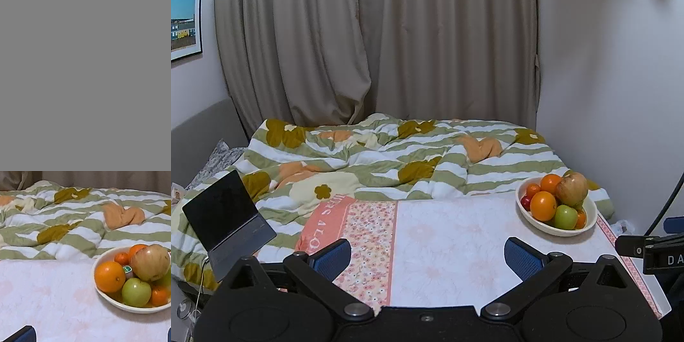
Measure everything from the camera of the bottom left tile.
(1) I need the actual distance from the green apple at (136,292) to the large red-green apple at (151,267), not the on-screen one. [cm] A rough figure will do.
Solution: 5 cm
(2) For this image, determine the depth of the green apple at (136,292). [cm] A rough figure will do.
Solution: 38 cm
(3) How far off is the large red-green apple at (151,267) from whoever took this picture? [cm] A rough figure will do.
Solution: 38 cm
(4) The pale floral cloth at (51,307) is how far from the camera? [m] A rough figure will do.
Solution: 0.42 m
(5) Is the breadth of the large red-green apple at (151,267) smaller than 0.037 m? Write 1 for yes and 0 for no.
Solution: 0
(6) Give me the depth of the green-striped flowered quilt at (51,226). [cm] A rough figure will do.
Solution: 101 cm
